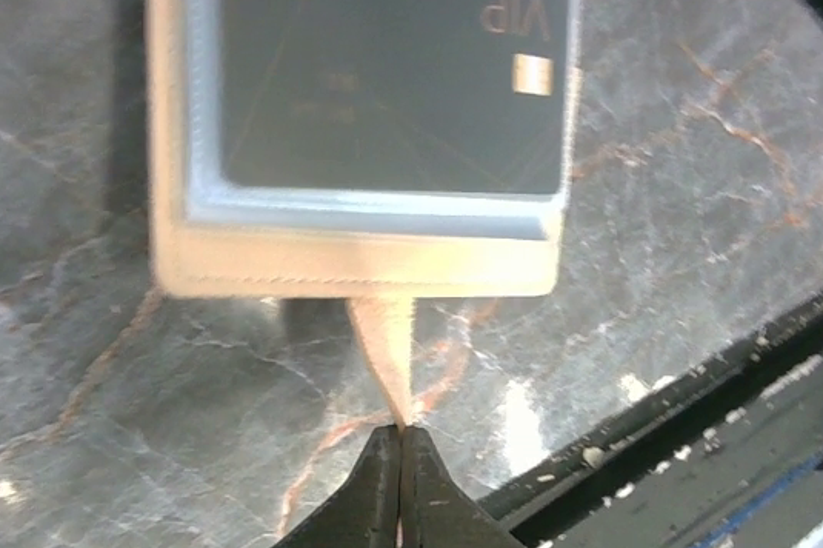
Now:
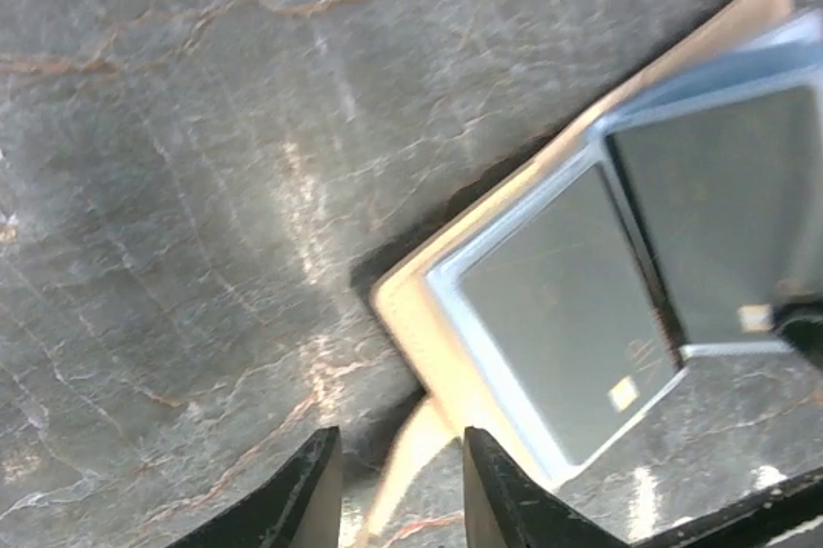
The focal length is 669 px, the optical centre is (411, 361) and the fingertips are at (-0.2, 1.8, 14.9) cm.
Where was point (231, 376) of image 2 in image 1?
[45, 261]
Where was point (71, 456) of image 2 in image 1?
out of view
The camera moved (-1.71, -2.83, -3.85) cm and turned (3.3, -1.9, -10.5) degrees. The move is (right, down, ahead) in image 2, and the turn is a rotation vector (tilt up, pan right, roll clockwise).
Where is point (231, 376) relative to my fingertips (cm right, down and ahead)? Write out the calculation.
Same point in image 1: (45, 261)
Lens distortion: small
Corrected for the turn = (45, 261) rotated by (-3.3, 1.9, 10.5) degrees = (97, 240)
Shift in y = 240 − 376 = -136 px
Pixels from centre = 240 − 361 = -121 px
Depth = (focal length × move down − pixels from centre × move ahead) / shift = (669 × (-2.83) − (-121) × (-3.85)) / (-136) = (-1893.27 − 465.85) / (-136) = -2359.12 / (-136) = 17.3 cm
Right of the camera = (x − centre x) × depth / focal length = (231 − 411) × 17.3 / 669 = -4.7 cm
Down from the camera = (y − centre y) × depth / focal length = (376 − 361) × 17.3 / 669 = 0.4 cm
From the fingertips = (right, down, depth) − fingertips = (-4.7, 0.4, 17.3) − (-0.2, 1.8, 14.9) = (-4.5, -1.4, 2.4) cm
Between the fingers? no
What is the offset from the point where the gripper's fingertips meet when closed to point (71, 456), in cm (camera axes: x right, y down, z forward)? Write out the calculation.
Same point in image 1: out of view, so can't triangulate
Depth by eye ≈ 16.1 cm
Right of the camera = (x − centre x) × depth / focal length = (71 − 411) × 16.1 / 669 = -8.2 cm
Down from the camera = (y − centre y) × depth / focal length = (456 − 361) × 16.1 / 669 = 2.3 cm
From the fingertips = (right, down, depth) − fingertips = (-8.2, 2.3, 16.1) − (-0.2, 1.8, 14.9) = (-8.0, 0.5, 1.2) cm
Between the fingers? no
